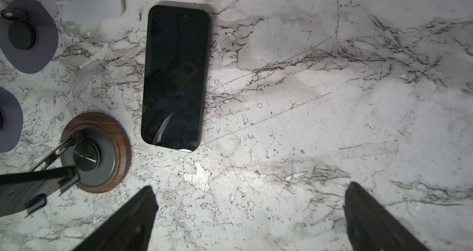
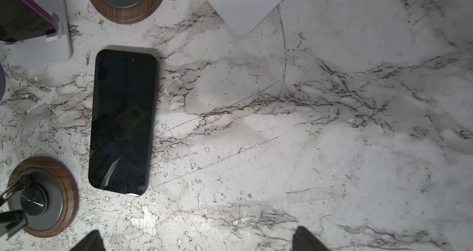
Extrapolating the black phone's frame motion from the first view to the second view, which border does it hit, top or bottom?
bottom
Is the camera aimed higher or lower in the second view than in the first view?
higher
